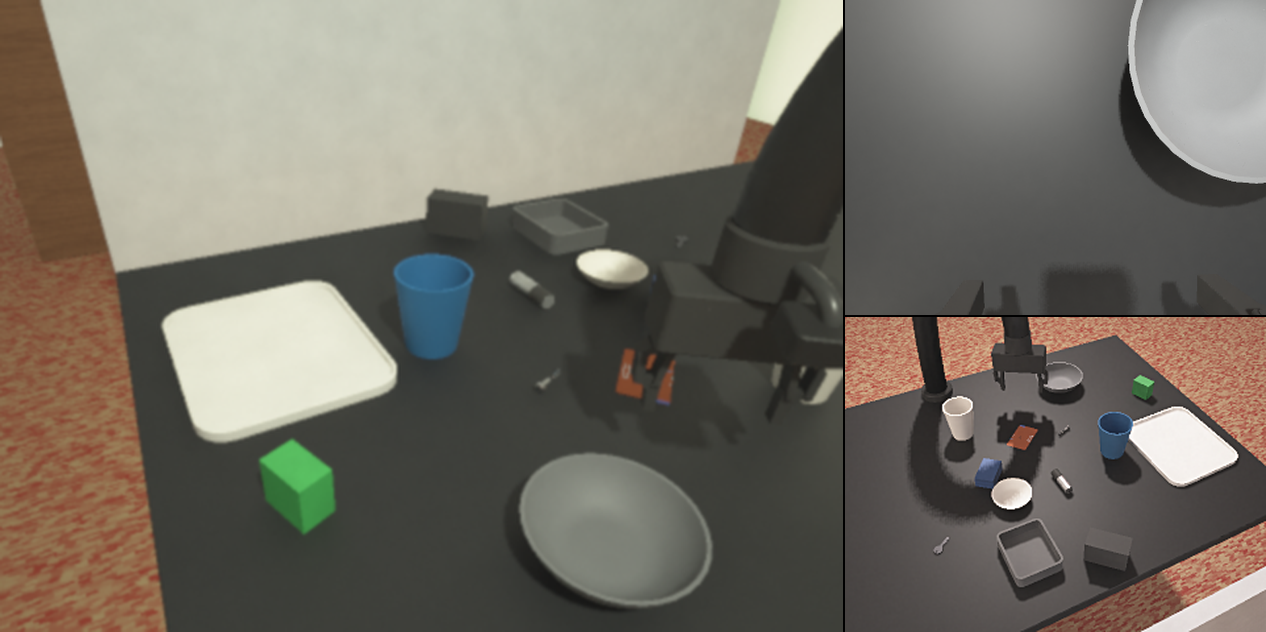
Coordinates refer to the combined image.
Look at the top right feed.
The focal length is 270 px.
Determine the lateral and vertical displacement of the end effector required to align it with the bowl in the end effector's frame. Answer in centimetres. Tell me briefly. It needs 9.2 cm to the right and 11.3 cm up.
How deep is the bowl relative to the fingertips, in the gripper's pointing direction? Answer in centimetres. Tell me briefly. 5.7 cm forward.
